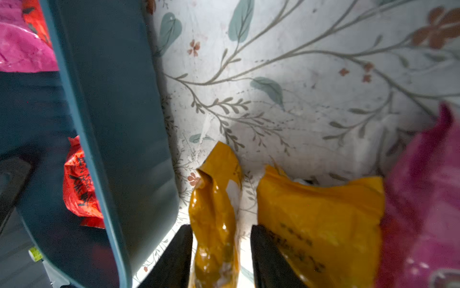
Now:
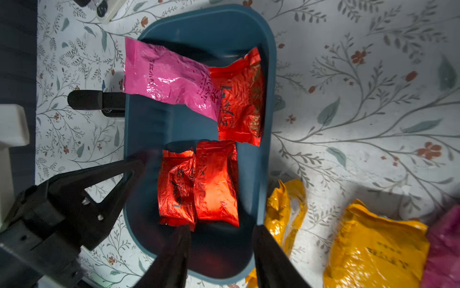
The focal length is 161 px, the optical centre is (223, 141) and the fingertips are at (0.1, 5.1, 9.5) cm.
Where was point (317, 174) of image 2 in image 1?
[245, 128]
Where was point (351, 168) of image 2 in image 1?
[291, 105]
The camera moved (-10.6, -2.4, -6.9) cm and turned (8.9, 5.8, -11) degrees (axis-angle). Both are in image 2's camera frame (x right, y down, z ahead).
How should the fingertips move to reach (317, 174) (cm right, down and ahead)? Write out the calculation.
Same point in image 1: (245, 128)
Lens distortion: small
Without the rotation = (245, 128) rotated by (-8.9, -5.8, 11) degrees = (228, 156)
Parallax in x = 228 − 317 = -89 px
Pixels from centre = 228 − 223 = 5 px
Depth = (focal length × move right − pixels from centre × move ahead) ÷ parallax = (161 × (-10.6) − 5 × (-6.9)) ÷ (-89) = (-1706.6 − (-34.5)) ÷ (-89) = -1672.1 ÷ (-89) = 18.8 cm
Right of the camera ≈ 11.0 cm
Down from the camera ≈ 3.6 cm
From the fingertips = (right, down, depth) − fingertips = (11.0, 3.6, 18.8) − (0.1, 5.1, 9.5) = (10.9, -1.5, 9.3) cm
Between the fingers? no
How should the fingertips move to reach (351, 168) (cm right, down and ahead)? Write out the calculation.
Same point in image 1: (291, 105)
Lens distortion: small
Without the rotation = (291, 105) rotated by (-8.9, -5.8, 11) degrees = (275, 143)
Parallax in x = 275 − 351 = -76 px
Pixels from centre = 275 − 223 = 52 px
Depth = (focal length × move right − pixels from centre × move ahead) ÷ parallax = (161 × (-10.6) − 52 × (-6.9)) ÷ (-76) = (-1706.6 − (-358.8)) ÷ (-76) = -1347.8 ÷ (-76) = 17.7 cm
Right of the camera ≈ 14.0 cm
Down from the camera ≈ 2.7 cm
From the fingertips = (right, down, depth) − fingertips = (14.0, 2.7, 17.7) − (0.1, 5.1, 9.5) = (13.9, -2.4, 8.2) cm
Between the fingers? no
